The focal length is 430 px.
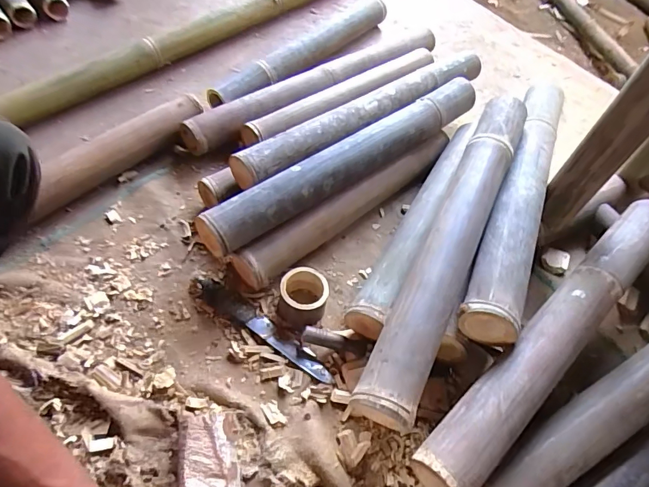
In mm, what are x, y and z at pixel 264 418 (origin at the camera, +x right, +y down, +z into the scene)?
(-83, 244, 604)

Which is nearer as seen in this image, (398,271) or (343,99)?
(398,271)

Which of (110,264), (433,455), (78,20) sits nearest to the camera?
(433,455)

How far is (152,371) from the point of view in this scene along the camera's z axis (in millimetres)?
626

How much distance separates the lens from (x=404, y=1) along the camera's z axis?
1.351m

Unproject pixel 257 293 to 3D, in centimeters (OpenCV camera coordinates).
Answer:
(-11.1, 8.2, 71.1)

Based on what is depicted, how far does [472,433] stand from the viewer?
0.499m

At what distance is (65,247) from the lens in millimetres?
733

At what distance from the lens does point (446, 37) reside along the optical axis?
1.240 meters

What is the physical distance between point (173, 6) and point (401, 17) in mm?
654

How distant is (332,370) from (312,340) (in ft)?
0.177

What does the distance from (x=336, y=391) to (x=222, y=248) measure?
26.9cm

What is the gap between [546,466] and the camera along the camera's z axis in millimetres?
529

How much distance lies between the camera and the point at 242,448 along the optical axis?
0.584 meters

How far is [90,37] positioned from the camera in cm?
104.8

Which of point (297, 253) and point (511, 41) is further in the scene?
point (511, 41)

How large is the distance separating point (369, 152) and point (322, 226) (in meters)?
0.155

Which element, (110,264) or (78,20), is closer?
(110,264)

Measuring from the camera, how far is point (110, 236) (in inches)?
29.67

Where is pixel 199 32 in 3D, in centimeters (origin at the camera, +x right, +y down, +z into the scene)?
(-30.3, -51.0, 104.5)

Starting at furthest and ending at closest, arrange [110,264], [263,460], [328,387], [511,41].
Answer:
[511,41] > [110,264] > [328,387] > [263,460]

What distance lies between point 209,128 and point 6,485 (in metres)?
0.658

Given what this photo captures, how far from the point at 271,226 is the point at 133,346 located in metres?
0.277
